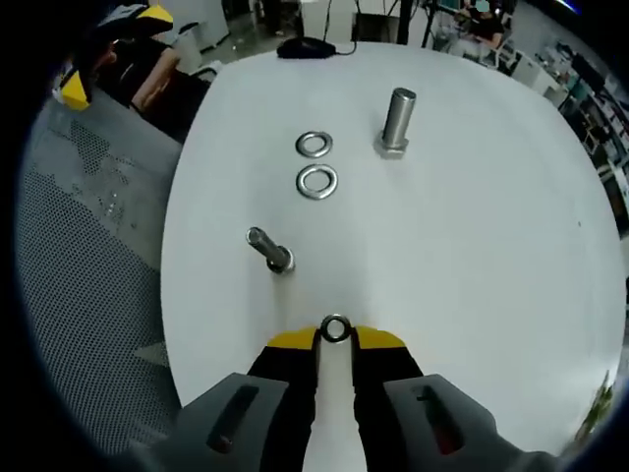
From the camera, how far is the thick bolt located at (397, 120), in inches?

5.6

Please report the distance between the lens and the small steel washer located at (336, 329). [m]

0.134

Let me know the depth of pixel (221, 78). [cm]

27.0

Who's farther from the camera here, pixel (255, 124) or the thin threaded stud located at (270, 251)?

pixel (255, 124)

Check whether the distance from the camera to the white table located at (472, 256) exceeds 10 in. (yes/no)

no

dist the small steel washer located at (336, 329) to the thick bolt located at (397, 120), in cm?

16.6

